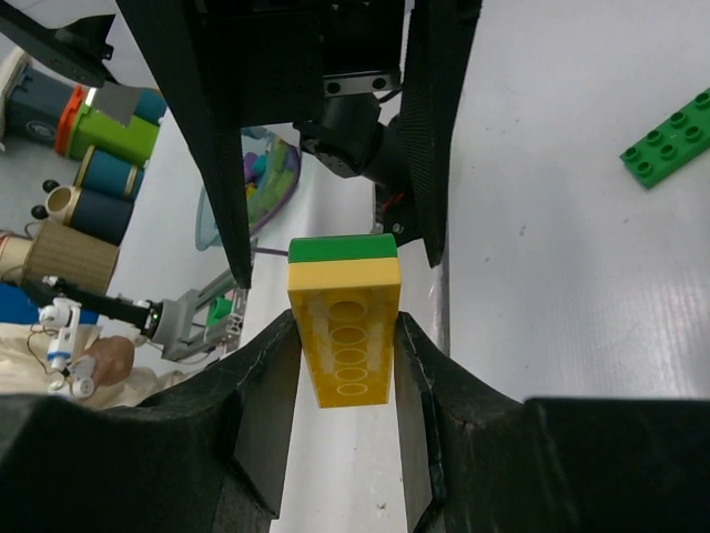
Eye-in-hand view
### Taking depth into account, what's the distance between the green lego near (342, 248) and the yellow lego near (345, 339)? Use cm. Answer in JSON.
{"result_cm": 3.4}

### Taking depth into account, what's the distance between pixel (442, 365) and the flat plate near (671, 138)? Use cm. Answer in JSON.
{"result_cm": 28.2}

### Taking depth into account, what's the distance between pixel (348, 225) and pixel (224, 52)? Use cm. Answer in JSON.
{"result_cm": 46.6}

